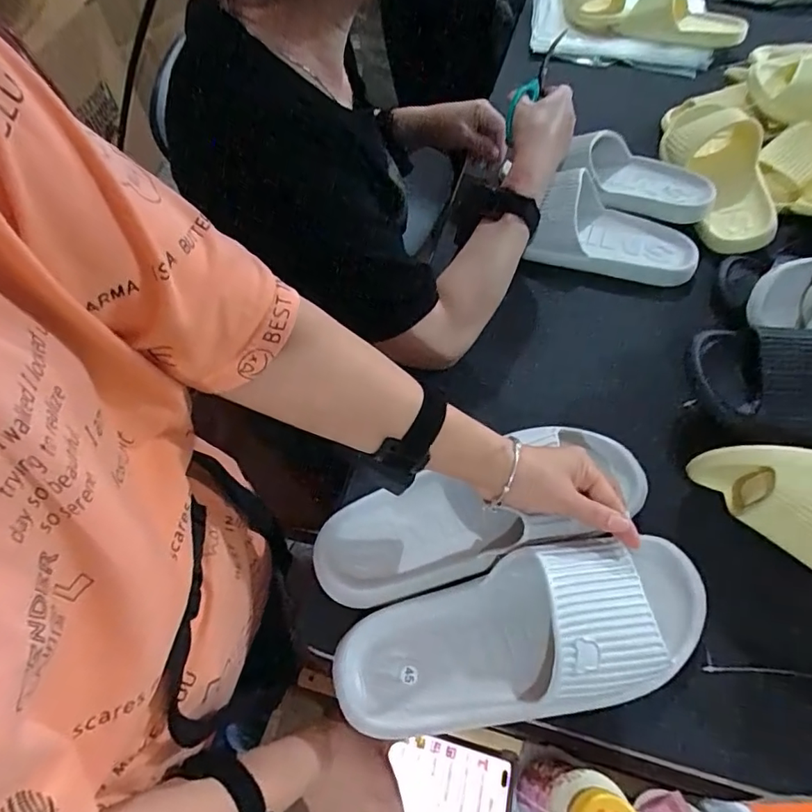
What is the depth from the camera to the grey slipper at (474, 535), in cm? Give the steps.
Edge pixels: (314, 567), (635, 459)
True size across the view ≈ 29.0 cm
Apparent size = √((635 - 314)² + (567 - 459)²) = 339 px
Focal length ≈ 520 px
Depth = focal length × true size / apparent size = 520 × 29.0 / 339 = 44.5 cm
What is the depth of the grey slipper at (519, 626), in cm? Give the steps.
Edge pixels: (333, 664), (705, 605)
True size across the view ≈ 28.1 cm
Apparent size = √((705 - 333)² + (664 - 605)²) = 377 px
Depth = focal length × true size / apparent size = 520 × 28.1 / 377 = 38.8 cm
